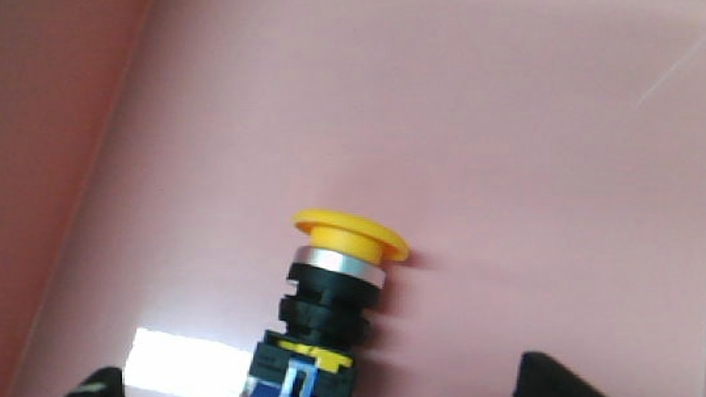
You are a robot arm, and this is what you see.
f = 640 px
Please, the length of the yellow cap?
1.5 inches
Let's figure out how wide the yellow cap is.
0.5 inches
